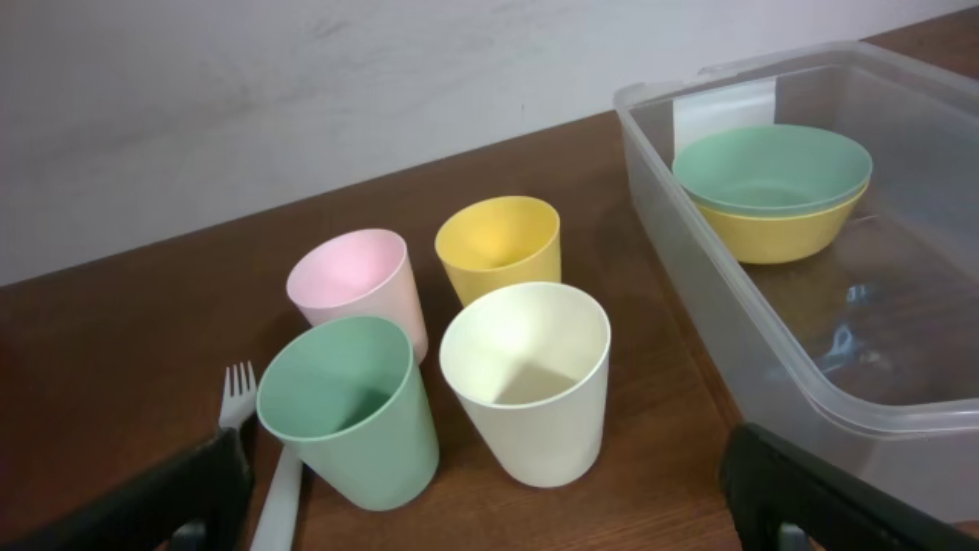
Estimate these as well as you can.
- Is it false or true that the yellow cup near [497, 239] lies on the side of the green cup near [344, 412] opposite the left?
= true
- From the camera's view, does putting your hand on the left side of the yellow cup near [497, 239] and pushing move the yellow cup near [497, 239] toward the green cup near [344, 412]?
= no
